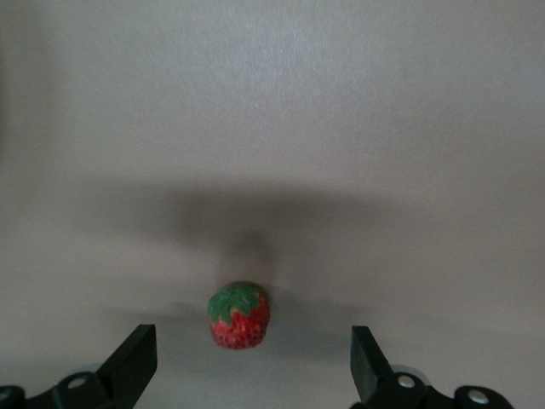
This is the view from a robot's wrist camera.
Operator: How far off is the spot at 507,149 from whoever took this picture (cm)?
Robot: Approx. 16.6 cm.
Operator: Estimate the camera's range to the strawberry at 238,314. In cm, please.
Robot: Approx. 15.7 cm.
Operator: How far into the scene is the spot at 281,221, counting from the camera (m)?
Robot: Approx. 0.171 m.
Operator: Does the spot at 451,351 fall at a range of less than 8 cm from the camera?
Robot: No.
